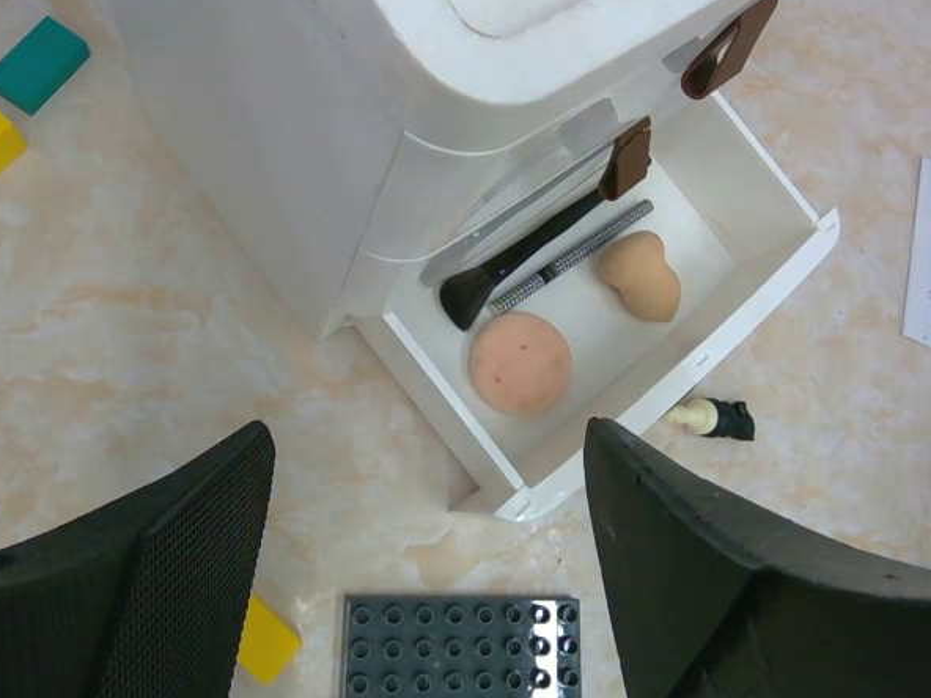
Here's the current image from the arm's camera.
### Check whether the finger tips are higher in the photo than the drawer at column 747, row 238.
No.

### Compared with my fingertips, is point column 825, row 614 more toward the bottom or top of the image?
Bottom.

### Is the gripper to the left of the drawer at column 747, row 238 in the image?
Yes.

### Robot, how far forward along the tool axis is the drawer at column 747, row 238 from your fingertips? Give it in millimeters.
245

